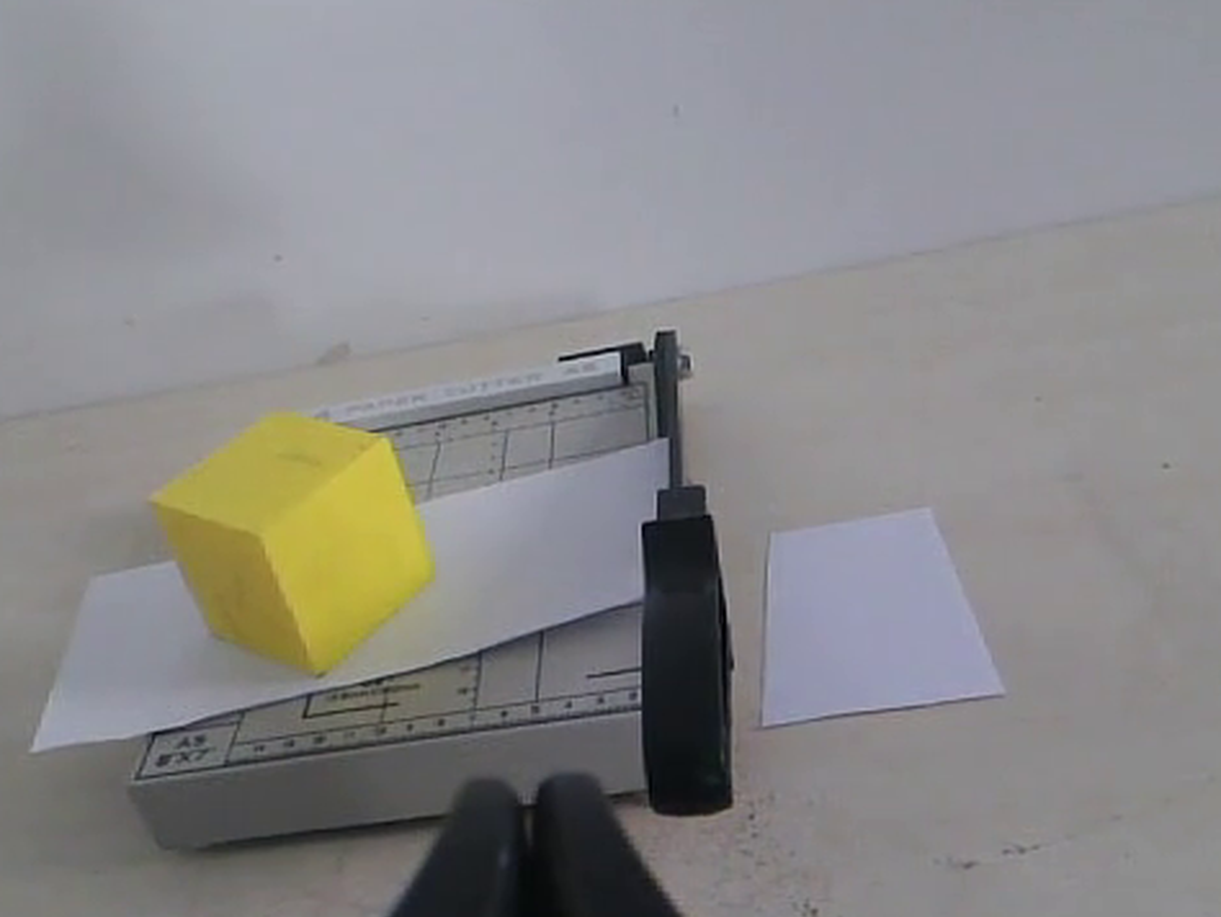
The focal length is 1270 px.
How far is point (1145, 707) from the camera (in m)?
0.386
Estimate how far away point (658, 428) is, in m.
0.508
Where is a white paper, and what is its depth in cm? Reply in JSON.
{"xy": [874, 632], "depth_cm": 44.0}
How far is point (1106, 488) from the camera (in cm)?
47.5
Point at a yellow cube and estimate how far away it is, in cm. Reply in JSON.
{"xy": [294, 531], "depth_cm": 40.4}
